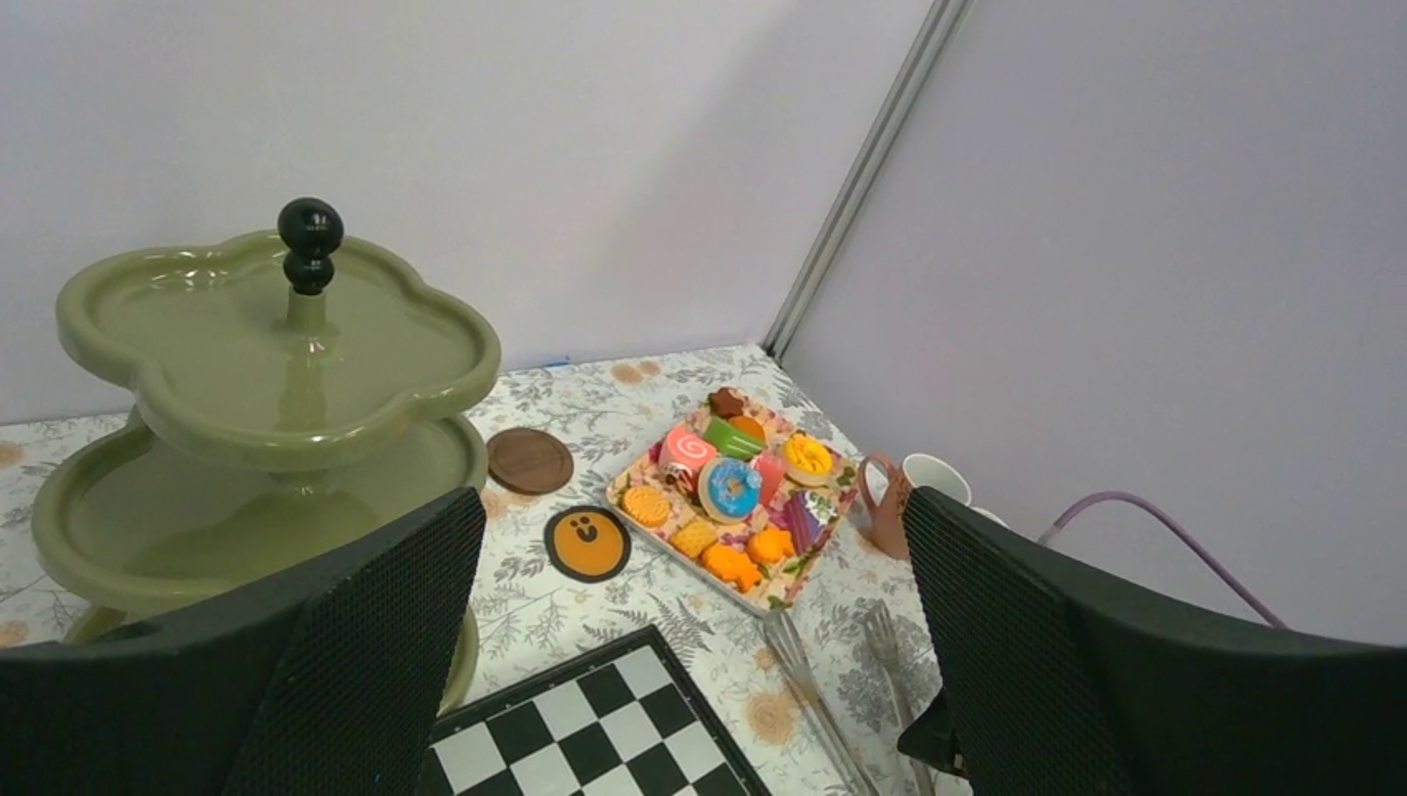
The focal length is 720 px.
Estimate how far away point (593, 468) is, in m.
0.744
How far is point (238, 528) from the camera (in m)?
0.402
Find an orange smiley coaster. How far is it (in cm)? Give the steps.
Pixel: (583, 538)
Opposite edges: (545, 544), (629, 544)
Apparent size = 629 - 545 = 84 px
Physical size ≈ 7.9 cm
Depth = focal length × physical size / apparent size = 720 × 7.9 / 84 = 67.7 cm
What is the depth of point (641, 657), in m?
0.568
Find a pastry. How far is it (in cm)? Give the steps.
Pixel: (730, 481)
Opposite edges: (730, 458), (730, 521)
Apparent size = 521 - 458 = 63 px
Physical size ≈ 6.4 cm
Depth = focal length × physical size / apparent size = 720 × 6.4 / 63 = 73.1 cm
